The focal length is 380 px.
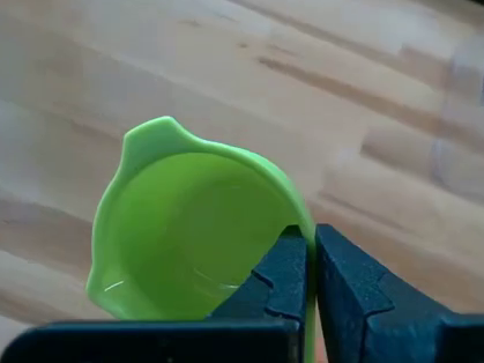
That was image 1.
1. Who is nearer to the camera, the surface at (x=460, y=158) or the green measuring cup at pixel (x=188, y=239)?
The green measuring cup at pixel (x=188, y=239)
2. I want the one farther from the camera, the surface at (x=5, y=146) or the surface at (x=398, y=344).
The surface at (x=5, y=146)
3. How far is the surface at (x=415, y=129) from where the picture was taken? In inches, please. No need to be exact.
13in
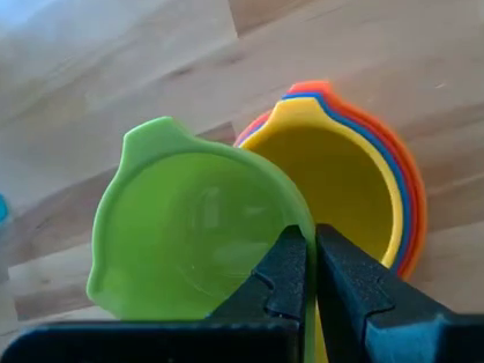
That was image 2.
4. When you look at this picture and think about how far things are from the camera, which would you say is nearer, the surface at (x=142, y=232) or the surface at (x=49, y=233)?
The surface at (x=142, y=232)
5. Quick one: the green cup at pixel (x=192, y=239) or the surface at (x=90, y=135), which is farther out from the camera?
The surface at (x=90, y=135)
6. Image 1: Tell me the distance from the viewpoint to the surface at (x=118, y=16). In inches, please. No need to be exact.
13in
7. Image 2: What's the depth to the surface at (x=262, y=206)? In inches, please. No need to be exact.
5in
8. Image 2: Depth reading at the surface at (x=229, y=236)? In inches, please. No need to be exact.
5in
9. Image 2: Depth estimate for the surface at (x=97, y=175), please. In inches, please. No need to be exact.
11in
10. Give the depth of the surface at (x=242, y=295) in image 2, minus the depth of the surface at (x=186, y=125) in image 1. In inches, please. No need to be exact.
-10in
